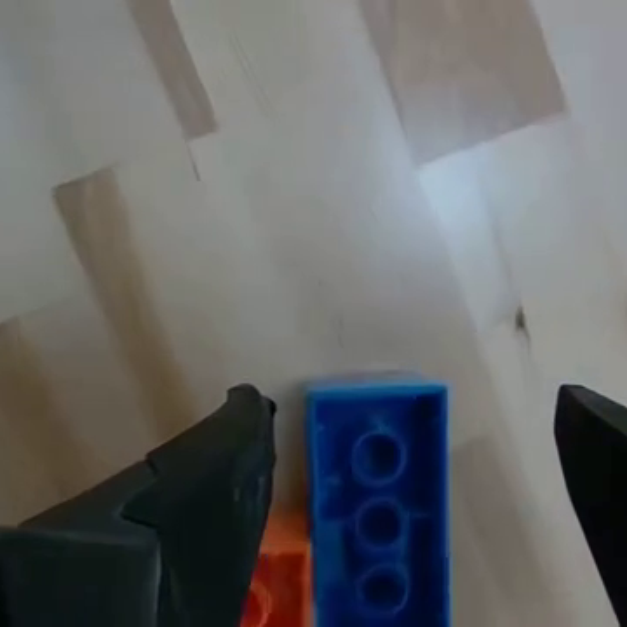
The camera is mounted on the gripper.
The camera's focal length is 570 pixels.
Give me the fingertip distance to the orange-red block at pixel 274,584. Answer in millimetres. Just the number.
Answer: 53
how should the end effector move to reach the blue block at pixel 378,497, relative to itself
Answer in millimetres.
Answer: left by 6, down by 27, forward by 9
